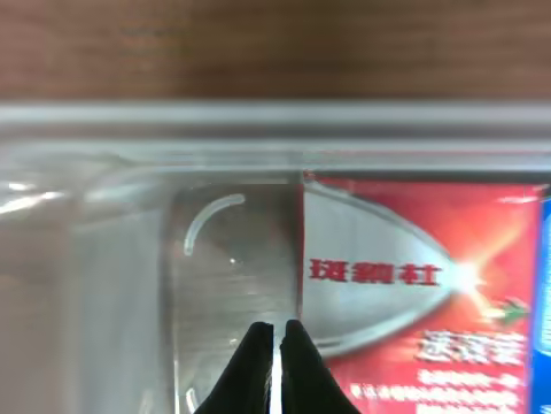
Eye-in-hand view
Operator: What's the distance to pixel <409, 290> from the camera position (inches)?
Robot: Pixel <409, 290> is at a depth of 4.1 in.
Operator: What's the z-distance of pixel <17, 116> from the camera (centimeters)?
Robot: The distance from the camera to pixel <17, 116> is 13.8 cm.
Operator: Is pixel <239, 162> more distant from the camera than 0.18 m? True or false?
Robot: False
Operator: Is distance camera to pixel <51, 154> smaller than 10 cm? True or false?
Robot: False
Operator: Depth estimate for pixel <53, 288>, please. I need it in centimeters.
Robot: Pixel <53, 288> sits 14.4 cm from the camera.
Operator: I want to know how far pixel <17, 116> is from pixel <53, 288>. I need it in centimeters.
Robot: The vector from pixel <17, 116> to pixel <53, 288> has a length of 6.7 cm.
